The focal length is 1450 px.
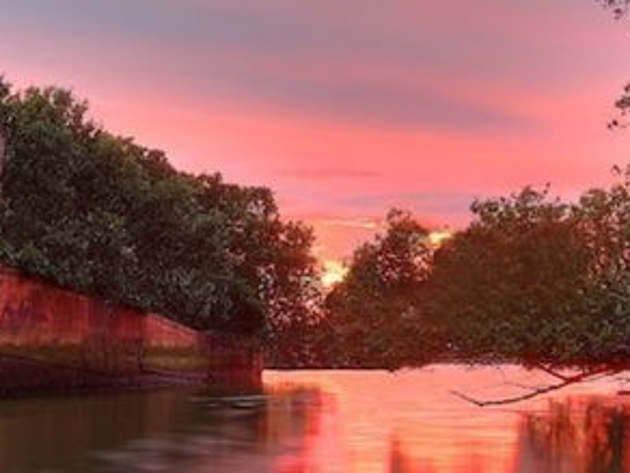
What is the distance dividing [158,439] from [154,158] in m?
31.6

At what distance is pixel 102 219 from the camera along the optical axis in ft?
142

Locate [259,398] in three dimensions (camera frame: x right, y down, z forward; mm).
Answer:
(-1688, 4873, 43994)

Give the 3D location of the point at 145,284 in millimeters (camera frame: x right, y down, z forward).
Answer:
(-5820, 1632, 49529)

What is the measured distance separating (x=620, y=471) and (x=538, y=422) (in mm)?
12338

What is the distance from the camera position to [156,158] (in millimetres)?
54477

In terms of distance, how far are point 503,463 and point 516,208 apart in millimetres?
17211

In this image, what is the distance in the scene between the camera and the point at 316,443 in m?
23.6

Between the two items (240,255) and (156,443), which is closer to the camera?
(156,443)

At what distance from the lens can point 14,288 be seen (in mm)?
34823

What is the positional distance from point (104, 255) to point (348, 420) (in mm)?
13487

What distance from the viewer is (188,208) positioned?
5209 cm

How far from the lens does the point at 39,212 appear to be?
139 ft

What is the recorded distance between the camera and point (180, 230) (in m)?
50.7

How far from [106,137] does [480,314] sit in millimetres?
17693

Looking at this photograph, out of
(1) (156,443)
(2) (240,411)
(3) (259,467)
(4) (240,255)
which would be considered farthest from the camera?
(4) (240,255)

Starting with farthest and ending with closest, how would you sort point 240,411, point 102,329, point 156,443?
point 102,329 → point 240,411 → point 156,443

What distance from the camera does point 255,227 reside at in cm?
6627

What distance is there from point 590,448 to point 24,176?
23826 mm

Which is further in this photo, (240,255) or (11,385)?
(240,255)

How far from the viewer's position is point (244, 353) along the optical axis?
200ft

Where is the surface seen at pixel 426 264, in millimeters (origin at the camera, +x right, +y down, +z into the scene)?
(5157, 1298, 69105)

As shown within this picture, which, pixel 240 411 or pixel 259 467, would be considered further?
pixel 240 411
